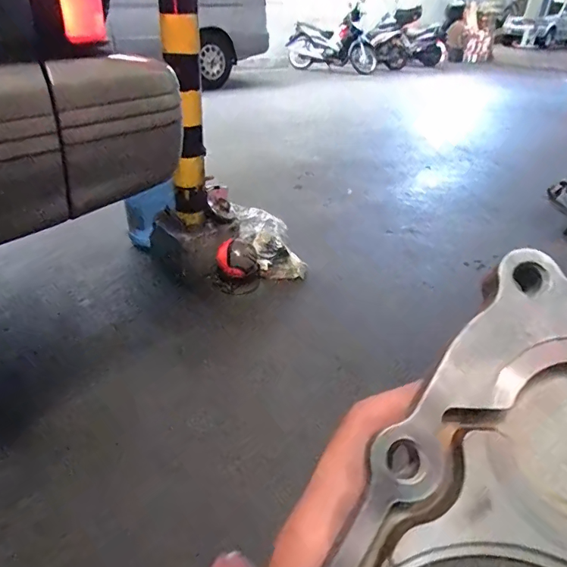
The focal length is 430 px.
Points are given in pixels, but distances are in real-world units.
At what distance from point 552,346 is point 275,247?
1.469 meters

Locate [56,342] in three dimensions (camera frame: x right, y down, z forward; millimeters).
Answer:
(-696, 180, 1329)

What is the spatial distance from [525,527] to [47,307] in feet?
4.977

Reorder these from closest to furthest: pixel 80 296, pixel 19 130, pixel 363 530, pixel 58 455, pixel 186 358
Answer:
pixel 363 530, pixel 19 130, pixel 58 455, pixel 80 296, pixel 186 358

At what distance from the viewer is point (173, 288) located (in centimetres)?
156.0

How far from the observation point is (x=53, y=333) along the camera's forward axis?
1.352m

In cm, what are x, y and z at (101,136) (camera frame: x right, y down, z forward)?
(-34.6, -28.0, 82.3)

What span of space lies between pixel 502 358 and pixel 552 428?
0.085 ft

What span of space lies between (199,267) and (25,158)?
83.1 cm

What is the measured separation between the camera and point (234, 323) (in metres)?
1.611

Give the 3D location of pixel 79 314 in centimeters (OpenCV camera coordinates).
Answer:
(-68.0, 10.5, 144.4)

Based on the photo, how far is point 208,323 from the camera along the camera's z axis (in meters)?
1.606

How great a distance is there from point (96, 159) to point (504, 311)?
0.845 m

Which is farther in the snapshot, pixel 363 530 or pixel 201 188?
pixel 201 188

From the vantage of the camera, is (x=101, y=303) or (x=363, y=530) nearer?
(x=363, y=530)

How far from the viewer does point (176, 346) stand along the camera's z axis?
1.599 metres

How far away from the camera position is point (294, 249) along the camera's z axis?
2.814 metres

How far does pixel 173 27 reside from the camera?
50.15 inches

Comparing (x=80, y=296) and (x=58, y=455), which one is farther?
(x=80, y=296)

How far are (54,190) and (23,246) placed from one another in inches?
37.47

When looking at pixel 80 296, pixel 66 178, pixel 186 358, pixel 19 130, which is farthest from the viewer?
pixel 186 358

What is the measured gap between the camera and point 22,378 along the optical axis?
1.194 meters

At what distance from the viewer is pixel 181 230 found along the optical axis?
151.8cm
